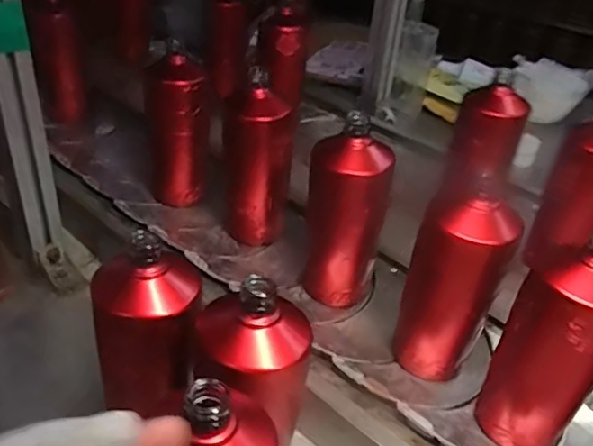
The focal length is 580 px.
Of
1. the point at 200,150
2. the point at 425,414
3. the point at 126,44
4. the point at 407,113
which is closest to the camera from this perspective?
the point at 425,414

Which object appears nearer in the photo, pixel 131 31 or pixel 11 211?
pixel 11 211

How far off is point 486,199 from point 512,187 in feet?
1.147

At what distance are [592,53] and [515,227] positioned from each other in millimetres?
1626

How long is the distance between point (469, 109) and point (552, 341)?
36.0cm

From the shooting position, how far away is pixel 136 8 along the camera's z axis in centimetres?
128.7

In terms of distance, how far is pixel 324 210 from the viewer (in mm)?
617

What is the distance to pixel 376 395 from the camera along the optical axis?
1.802ft

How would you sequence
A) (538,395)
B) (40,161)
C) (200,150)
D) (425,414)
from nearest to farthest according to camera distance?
(538,395) < (425,414) < (40,161) < (200,150)

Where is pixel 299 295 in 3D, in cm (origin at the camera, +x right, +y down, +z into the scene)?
(0.3, 8.4, 66.5)

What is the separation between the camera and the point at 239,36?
123.0cm

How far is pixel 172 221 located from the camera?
761 mm

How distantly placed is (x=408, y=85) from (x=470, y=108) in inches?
15.86

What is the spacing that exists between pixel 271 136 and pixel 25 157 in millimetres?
273

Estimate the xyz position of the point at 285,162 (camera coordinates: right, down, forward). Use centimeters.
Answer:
(-1.4, -7.4, 71.9)

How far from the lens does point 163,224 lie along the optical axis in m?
0.756

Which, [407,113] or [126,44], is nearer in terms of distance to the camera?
[407,113]

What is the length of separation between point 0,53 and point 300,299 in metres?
0.394

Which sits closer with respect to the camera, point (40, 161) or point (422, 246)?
point (422, 246)

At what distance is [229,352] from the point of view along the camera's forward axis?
0.394m

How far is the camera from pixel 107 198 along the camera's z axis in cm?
78.9

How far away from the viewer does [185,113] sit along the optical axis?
72.2 centimetres

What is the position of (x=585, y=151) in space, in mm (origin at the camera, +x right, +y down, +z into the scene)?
(315, -77, 656)
